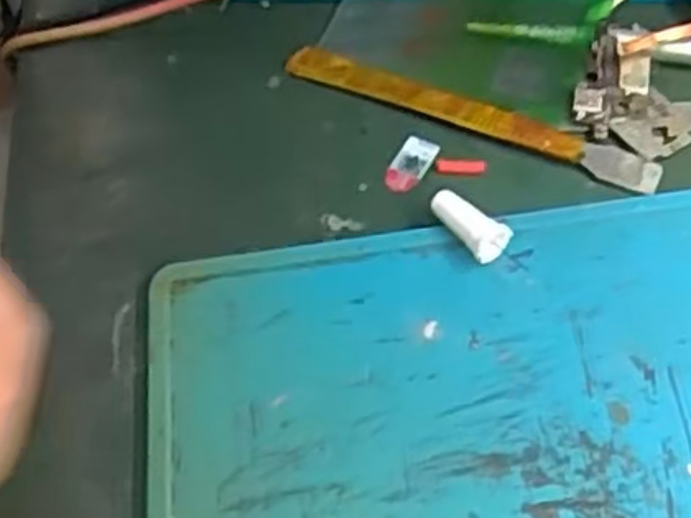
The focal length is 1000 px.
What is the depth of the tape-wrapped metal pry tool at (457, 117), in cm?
30.6
